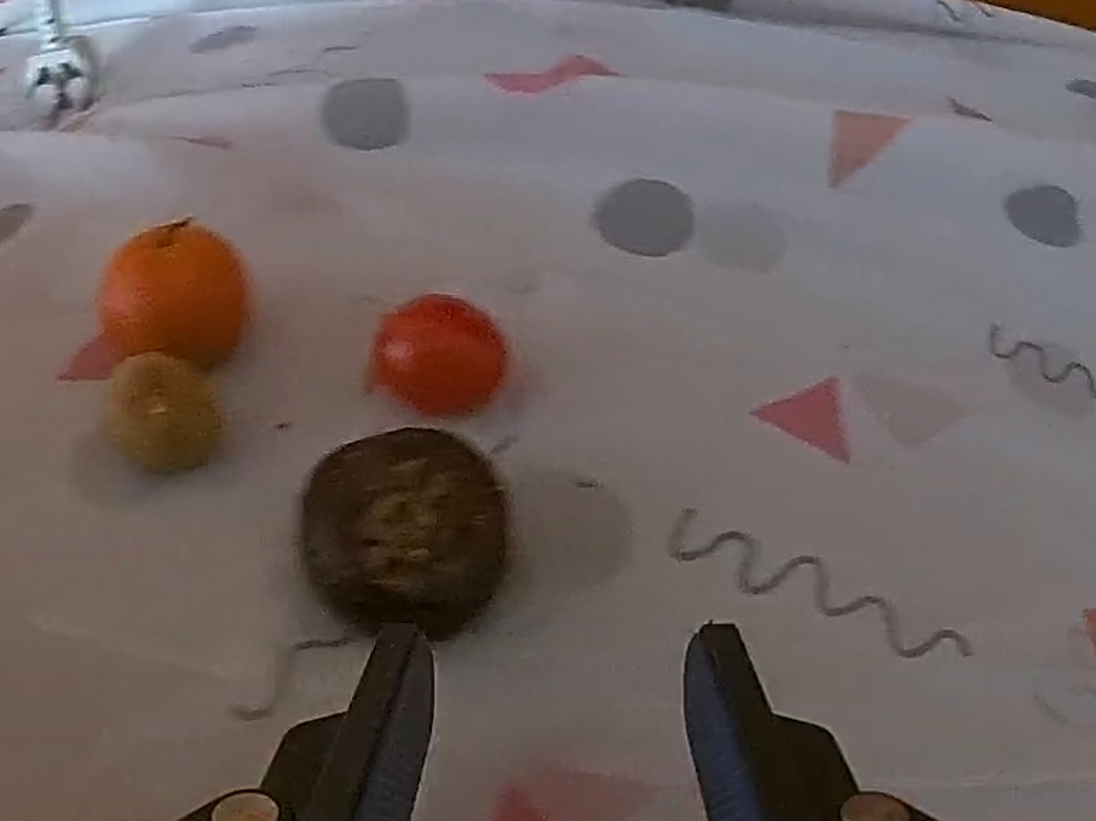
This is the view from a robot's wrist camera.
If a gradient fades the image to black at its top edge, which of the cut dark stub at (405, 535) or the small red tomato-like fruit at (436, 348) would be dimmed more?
the small red tomato-like fruit
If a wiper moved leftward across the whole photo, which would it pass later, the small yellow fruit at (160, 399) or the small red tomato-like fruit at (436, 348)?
the small yellow fruit
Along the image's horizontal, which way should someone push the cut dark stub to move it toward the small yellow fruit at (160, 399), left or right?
left
